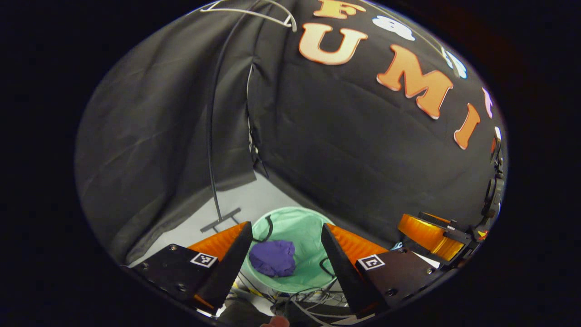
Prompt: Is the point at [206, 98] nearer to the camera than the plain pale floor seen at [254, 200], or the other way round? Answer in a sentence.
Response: Between the plain pale floor seen at [254, 200] and the point at [206, 98], the lens is nearest to the point at [206, 98].

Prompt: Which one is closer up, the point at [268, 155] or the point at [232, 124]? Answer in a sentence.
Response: Comparing the point at [268, 155] and the point at [232, 124], the smaller distance from the camera belongs to the point at [232, 124].

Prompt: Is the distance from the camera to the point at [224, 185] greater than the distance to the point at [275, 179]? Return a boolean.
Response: False

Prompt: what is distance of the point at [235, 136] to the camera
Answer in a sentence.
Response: The distance between the camera and the point at [235, 136] comes out to 87.1 centimeters.

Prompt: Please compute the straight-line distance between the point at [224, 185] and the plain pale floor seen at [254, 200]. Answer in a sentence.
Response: The vector from the point at [224, 185] to the plain pale floor seen at [254, 200] has a length of 24.6 centimeters.

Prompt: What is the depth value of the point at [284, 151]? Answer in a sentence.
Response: The image puts the point at [284, 151] at a depth of 95.7 centimeters.

